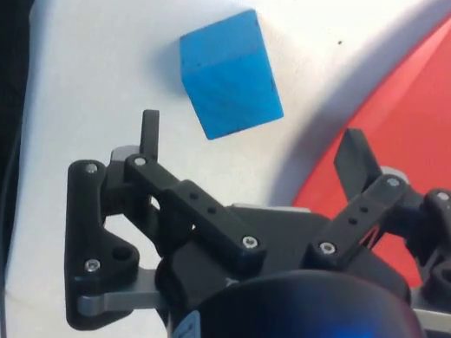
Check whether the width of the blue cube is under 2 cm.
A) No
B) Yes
A)
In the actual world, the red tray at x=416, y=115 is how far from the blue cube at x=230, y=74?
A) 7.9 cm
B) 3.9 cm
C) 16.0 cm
C)
